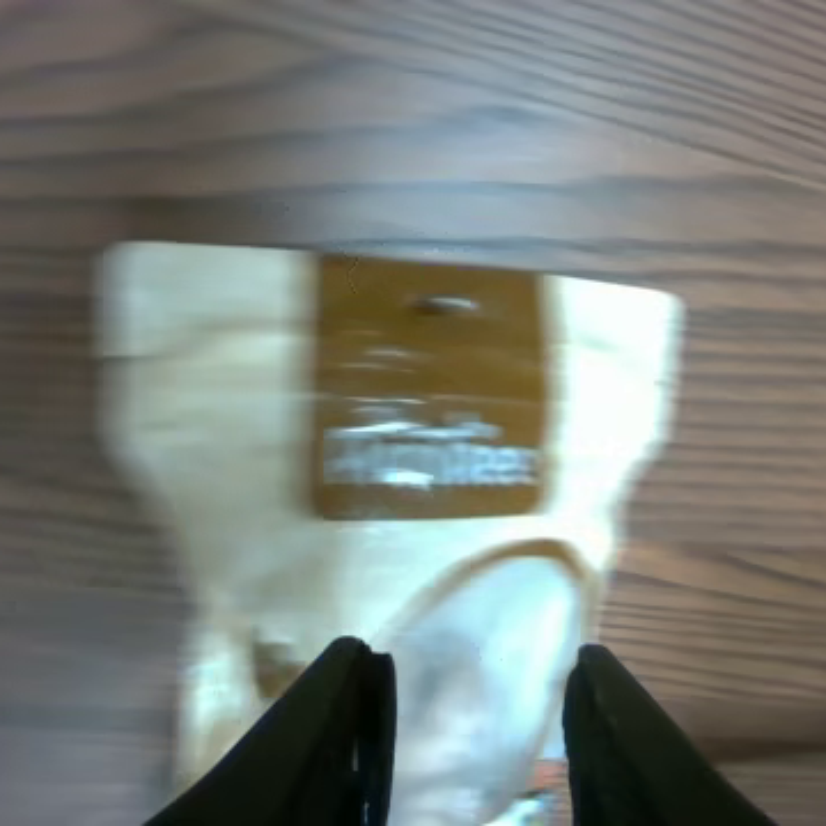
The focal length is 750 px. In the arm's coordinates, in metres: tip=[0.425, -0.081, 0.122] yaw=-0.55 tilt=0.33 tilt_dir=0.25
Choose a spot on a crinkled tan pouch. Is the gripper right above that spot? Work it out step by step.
Crinkled tan pouch: at (386, 421)
Spot straight below the gripper: (380, 470)
Offset right in the picture ≈ 0.002 m
Offset up in the picture ≈ 0.012 m
Picture right, in the arm's axes = (cos(yaw), sin(yaw)) = (cos(-0.55), sin(-0.55)) = (0.853, -0.523)
Picture up, in the arm's axes = (-sin(yaw), cos(yaw)) = (0.523, 0.853)
Move = offset right * picture right + offset up * picture up = 0.002 * (0.853, -0.523) + 0.012 * (0.523, 0.853) = (0.008, 0.009) m
New position = tip + move = (0.425, -0.081) + (0.008, 0.009) = (0.433, -0.072) m
Length of the move = sqrt(0.008^2 + 0.009^2) = 0.012 m
Lined up (within 0.02 m)? 0.012 < 0.02, so yes
